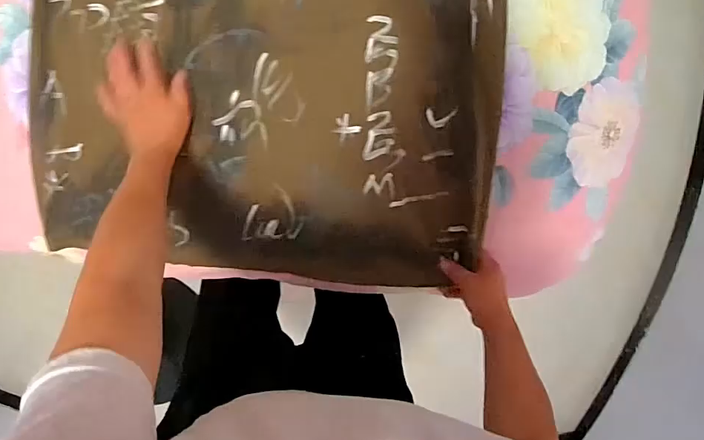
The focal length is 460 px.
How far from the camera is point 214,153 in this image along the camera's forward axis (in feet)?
1.79

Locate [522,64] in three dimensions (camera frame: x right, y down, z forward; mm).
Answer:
(219, -179, 512)

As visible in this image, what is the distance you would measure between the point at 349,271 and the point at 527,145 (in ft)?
0.97

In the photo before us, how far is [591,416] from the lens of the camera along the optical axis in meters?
1.51

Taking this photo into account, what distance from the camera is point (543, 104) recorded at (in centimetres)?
53.7

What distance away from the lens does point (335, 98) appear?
1.697 feet

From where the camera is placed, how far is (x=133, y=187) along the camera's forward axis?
41.3 cm

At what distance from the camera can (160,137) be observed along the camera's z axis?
1.628 ft

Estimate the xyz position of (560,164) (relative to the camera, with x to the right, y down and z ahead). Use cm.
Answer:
(29.0, -6.3, 57.5)

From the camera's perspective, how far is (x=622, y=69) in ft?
1.68

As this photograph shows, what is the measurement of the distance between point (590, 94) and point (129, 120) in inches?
23.37

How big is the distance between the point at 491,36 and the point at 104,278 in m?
0.48

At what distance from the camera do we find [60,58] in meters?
0.47

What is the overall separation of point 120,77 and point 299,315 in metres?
0.51

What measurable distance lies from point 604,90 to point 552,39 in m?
0.11

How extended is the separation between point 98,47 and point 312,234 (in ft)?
1.21

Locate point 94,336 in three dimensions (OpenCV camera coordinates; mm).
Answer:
(-188, 96, 297)

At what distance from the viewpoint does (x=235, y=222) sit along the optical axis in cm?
59.4
